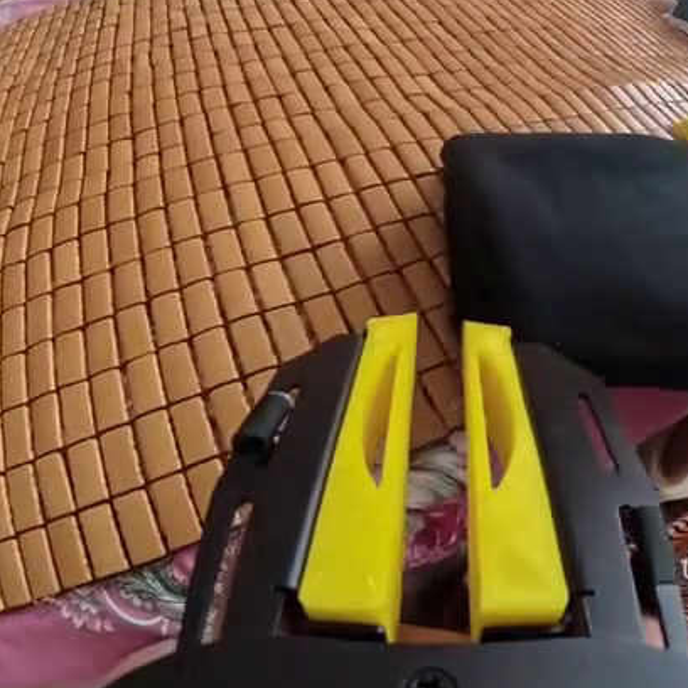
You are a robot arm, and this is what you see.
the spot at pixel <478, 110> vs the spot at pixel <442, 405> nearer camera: The spot at pixel <442, 405>.
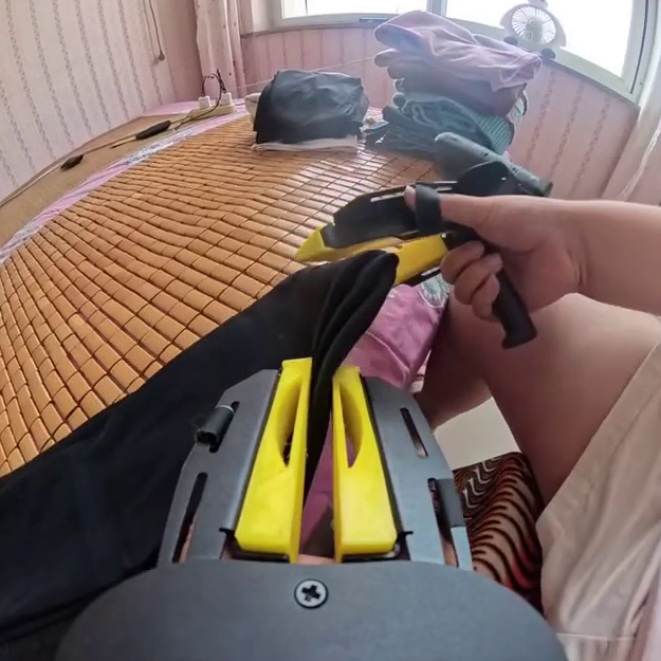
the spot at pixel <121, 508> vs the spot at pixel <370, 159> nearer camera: The spot at pixel <121, 508>.
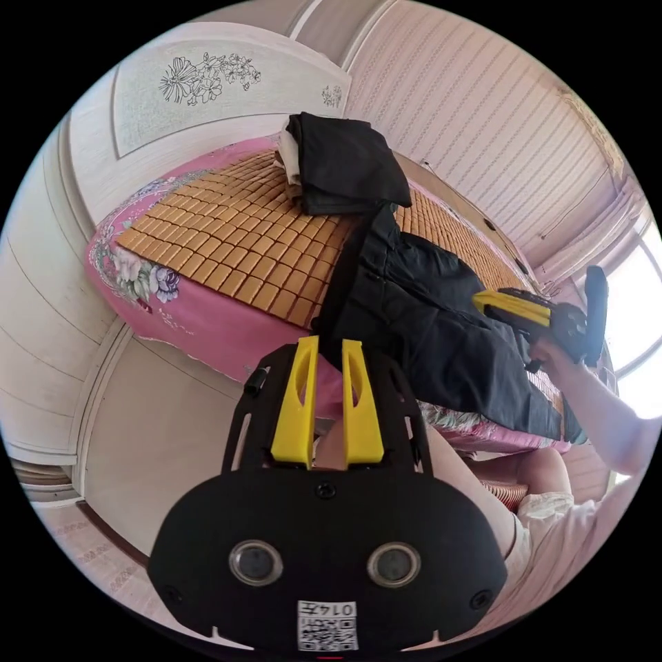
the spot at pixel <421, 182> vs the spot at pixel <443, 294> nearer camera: The spot at pixel <443, 294>.
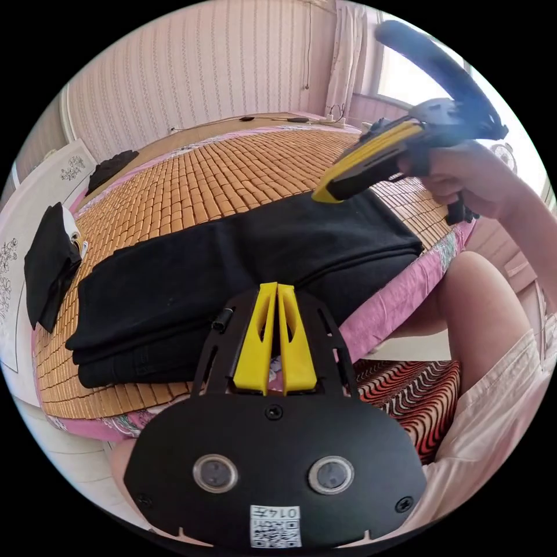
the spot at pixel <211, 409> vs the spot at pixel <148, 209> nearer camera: The spot at pixel <211, 409>.
